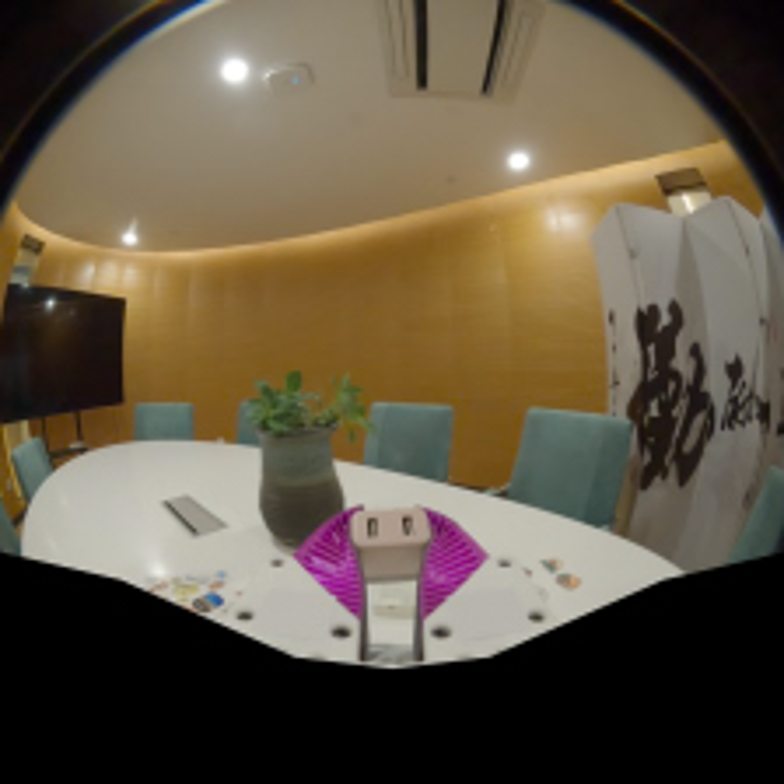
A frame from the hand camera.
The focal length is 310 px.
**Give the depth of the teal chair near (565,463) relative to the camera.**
approx. 100.4 centimetres

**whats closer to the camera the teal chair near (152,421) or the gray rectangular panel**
the gray rectangular panel

